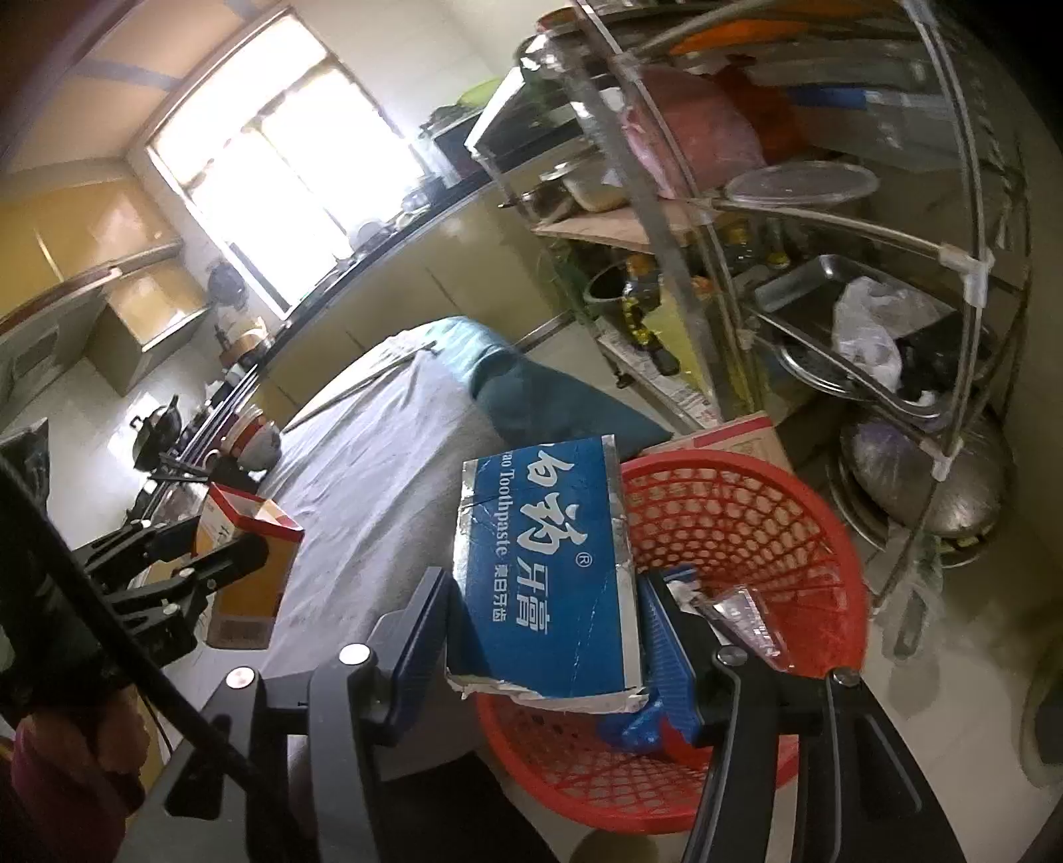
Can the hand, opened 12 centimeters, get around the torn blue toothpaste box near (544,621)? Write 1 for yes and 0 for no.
1

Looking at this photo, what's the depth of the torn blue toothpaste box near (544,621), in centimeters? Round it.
11 centimeters.

